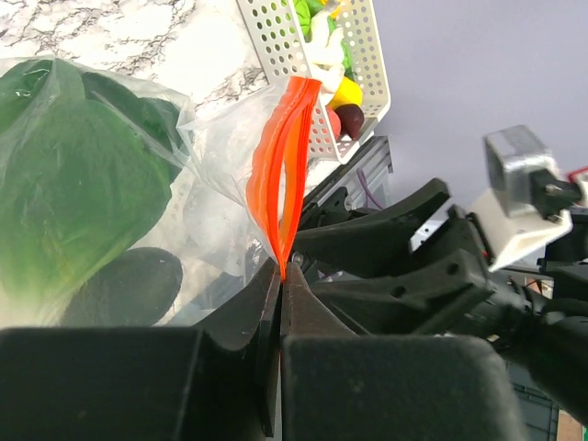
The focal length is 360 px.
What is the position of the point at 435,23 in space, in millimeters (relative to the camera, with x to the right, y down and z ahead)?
(248, -360, 636)

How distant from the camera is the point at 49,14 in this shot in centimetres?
29.2

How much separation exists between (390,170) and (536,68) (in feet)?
1.126

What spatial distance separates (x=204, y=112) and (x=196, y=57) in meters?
0.061

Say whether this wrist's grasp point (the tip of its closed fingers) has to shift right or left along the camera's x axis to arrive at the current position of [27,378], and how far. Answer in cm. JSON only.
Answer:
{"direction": "left", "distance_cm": 1.7}

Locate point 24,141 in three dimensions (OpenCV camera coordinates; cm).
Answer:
(-21.6, -6.6, 28.3)

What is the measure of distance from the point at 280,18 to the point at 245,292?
0.416 meters

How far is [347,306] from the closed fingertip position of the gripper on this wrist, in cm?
8.0

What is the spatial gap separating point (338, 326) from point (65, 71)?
1.110 ft

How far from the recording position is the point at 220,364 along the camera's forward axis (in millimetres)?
43

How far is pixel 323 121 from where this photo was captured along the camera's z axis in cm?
48.7

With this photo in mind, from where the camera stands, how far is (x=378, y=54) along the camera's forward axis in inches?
23.23

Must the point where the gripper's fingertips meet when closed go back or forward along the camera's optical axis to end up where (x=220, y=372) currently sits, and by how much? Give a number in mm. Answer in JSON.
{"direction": "back", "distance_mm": 104}

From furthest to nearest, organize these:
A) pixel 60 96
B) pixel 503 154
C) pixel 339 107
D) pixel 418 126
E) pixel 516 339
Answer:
pixel 418 126, pixel 339 107, pixel 60 96, pixel 516 339, pixel 503 154

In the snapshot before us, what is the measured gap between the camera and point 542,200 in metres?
0.188

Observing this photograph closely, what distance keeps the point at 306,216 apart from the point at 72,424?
585 mm

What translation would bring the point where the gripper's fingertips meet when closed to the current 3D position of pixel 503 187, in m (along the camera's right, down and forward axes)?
(0.118, -0.039, 0.043)

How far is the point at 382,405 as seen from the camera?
0.030 m

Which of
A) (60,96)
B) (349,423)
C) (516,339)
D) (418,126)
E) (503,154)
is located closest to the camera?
(349,423)

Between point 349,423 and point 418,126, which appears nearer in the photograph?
point 349,423

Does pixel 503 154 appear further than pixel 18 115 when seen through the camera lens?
No

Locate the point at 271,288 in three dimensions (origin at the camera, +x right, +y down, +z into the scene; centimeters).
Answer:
(-0.7, 1.9, 10.8)

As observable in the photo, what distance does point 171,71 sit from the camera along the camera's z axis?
38.4 centimetres

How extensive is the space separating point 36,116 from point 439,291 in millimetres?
329

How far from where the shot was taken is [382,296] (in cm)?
20.6

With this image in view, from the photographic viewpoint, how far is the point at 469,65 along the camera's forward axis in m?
0.644

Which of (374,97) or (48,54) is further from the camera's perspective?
(374,97)
